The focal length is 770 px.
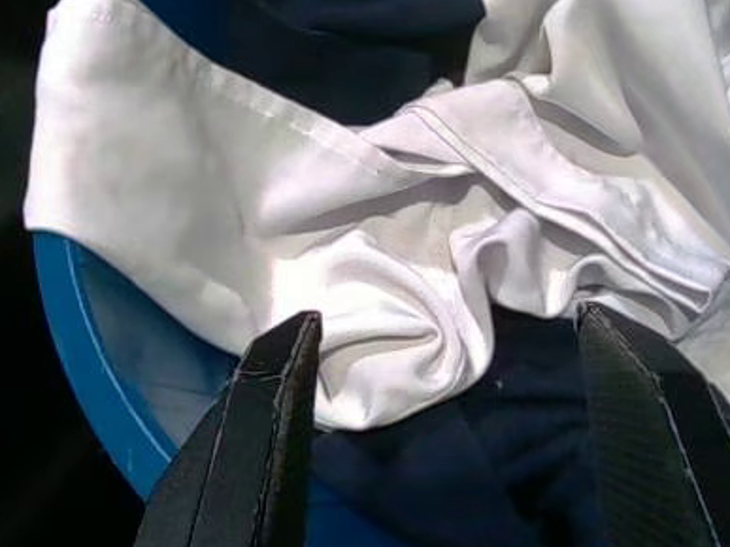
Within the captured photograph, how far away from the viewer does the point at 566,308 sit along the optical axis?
0.27 metres

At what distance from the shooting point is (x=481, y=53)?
0.29 meters

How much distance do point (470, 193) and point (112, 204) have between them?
0.413 ft

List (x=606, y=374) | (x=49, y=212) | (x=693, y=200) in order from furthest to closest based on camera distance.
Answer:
(x=693, y=200), (x=49, y=212), (x=606, y=374)

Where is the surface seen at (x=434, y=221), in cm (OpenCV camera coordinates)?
(2.6, -1.9, 28.2)

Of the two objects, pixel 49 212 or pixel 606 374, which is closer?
pixel 606 374

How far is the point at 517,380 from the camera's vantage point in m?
0.27

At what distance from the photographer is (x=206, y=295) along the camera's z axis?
26.1 cm

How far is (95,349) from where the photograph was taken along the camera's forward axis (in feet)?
0.71

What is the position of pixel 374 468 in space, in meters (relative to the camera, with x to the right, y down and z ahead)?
(0.003, 0.063, 0.253)

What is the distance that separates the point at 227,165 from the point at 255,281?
0.04 metres

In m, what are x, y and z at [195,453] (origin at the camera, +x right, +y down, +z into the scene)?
(-0.018, 0.019, 0.082)

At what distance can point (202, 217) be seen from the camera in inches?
10.47

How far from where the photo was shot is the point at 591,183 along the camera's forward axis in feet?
0.90

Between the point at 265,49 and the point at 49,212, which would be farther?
the point at 265,49

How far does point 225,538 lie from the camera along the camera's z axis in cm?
7.1

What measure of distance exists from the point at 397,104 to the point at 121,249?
0.407 feet

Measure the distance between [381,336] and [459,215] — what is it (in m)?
0.05

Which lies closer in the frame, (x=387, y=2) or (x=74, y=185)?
(x=74, y=185)

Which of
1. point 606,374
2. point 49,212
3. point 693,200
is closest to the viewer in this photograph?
point 606,374

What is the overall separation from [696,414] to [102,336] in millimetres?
174

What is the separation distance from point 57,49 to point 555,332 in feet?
0.62

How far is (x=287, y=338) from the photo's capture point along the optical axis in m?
0.10
